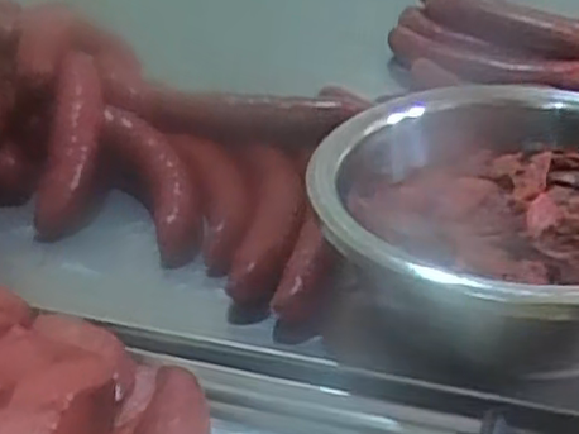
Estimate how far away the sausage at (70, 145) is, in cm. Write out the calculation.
Opposite edges: (85, 53), (54, 238)
True size: about 15.4 cm
Apparent size = sqrt((85 - 54)^2 + (238 - 53)^2) = 188 px
Focal length: about 870 px
Depth = focal length * true size / apparent size = 870 * 15.4 / 188 = 71.3 cm
